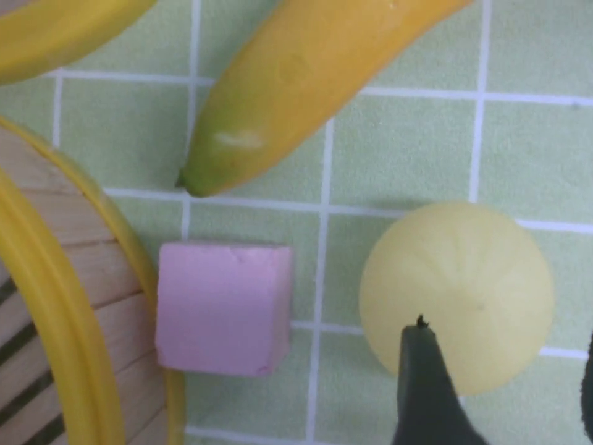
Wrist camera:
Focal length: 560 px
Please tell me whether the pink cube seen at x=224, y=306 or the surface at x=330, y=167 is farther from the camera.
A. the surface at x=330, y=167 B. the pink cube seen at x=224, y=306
A.
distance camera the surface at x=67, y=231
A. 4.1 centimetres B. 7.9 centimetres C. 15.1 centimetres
C.
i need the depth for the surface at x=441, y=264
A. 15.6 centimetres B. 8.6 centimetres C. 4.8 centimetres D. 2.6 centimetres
A.
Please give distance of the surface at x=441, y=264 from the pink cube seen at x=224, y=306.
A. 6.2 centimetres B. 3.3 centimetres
A.
